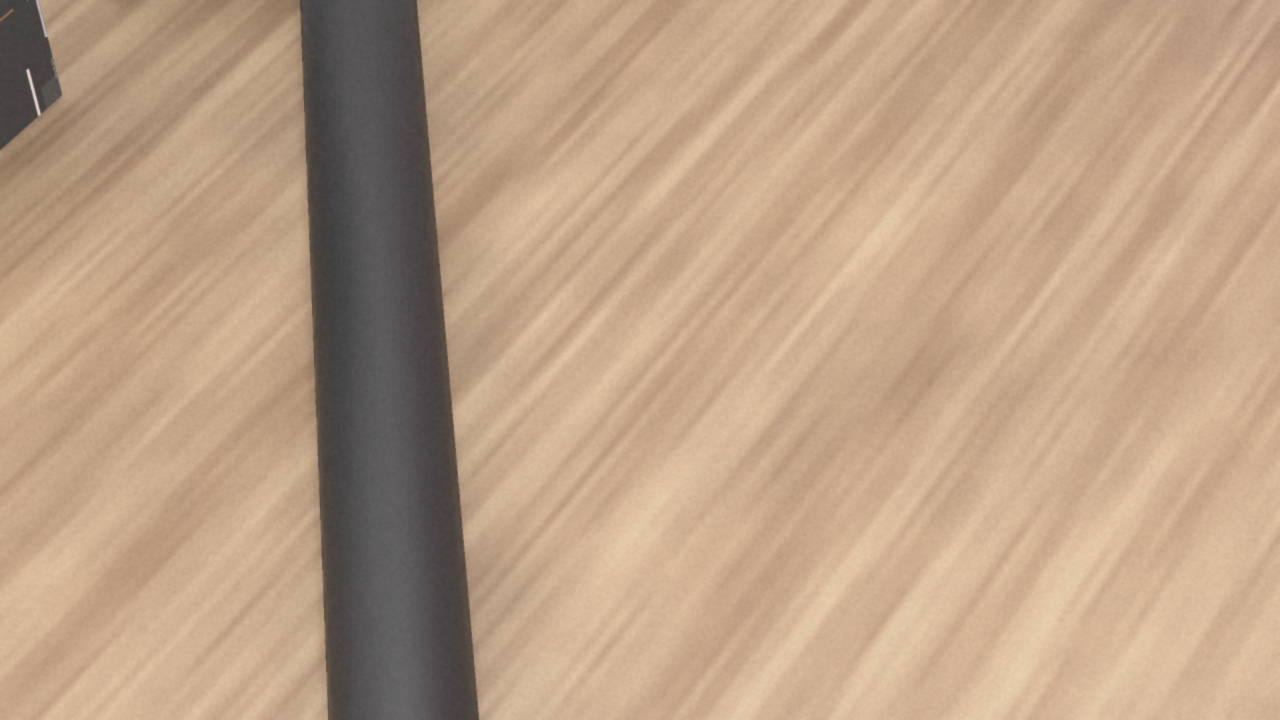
Need depth of the point at <175, 178> from the camera. 0.557 m.
Tell me the distance from the viewpoint to the point at <1145, 455>. 0.496 m.
depth of the point at <331, 96> 0.537 m.
Based on this photo, what's the distance between the point at <329, 343> and the point at <407, 641>? 0.074 m.
